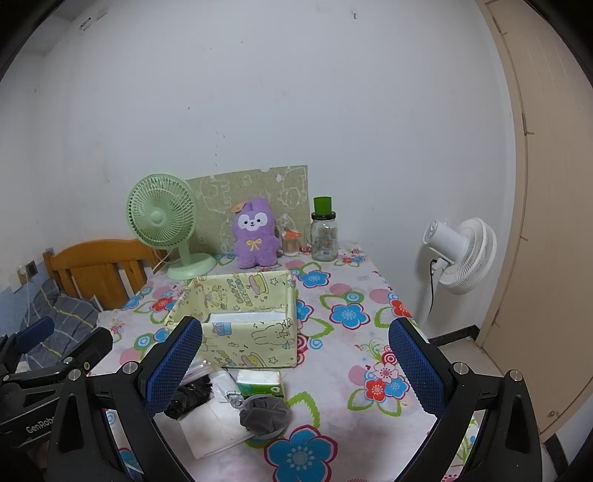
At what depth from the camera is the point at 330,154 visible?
0.696m

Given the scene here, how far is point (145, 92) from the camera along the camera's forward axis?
0.548m

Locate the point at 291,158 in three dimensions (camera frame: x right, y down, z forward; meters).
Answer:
(-0.010, -0.310, 0.697)

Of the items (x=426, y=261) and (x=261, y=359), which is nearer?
(x=261, y=359)

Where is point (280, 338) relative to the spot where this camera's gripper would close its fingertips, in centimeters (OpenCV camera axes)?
(-2.0, 7.9, 16.7)

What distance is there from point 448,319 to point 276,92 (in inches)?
53.00

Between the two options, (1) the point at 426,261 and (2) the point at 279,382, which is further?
(1) the point at 426,261

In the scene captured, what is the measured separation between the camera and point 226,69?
558 mm

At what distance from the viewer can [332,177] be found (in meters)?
0.725

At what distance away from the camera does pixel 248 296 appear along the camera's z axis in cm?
43.4

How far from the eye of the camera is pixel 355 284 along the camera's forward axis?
1.787ft

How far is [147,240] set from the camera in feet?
1.799

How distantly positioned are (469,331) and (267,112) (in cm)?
160.4

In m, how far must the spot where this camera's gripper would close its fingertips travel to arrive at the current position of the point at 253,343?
0.199

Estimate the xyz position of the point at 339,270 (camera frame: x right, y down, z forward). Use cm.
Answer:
(12.3, 4.5, 61.5)

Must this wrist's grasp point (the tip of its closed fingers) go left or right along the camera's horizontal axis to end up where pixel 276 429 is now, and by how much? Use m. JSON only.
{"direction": "left", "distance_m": 0.022}

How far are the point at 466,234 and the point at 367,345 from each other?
60.7 cm

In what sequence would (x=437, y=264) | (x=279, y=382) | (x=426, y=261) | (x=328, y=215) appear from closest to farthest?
(x=279, y=382) < (x=328, y=215) < (x=437, y=264) < (x=426, y=261)

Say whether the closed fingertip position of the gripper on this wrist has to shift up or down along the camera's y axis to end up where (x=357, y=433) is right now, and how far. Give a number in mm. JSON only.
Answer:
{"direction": "down", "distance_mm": 184}

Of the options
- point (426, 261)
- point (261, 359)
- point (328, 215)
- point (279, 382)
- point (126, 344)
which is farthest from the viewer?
point (426, 261)

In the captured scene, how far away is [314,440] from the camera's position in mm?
208

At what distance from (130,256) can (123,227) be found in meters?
0.122

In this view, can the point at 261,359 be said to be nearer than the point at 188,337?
No

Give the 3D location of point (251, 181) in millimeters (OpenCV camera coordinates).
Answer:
(-143, -238, 720)

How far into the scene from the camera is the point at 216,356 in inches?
12.19

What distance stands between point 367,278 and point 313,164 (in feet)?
1.325

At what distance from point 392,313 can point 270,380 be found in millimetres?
296
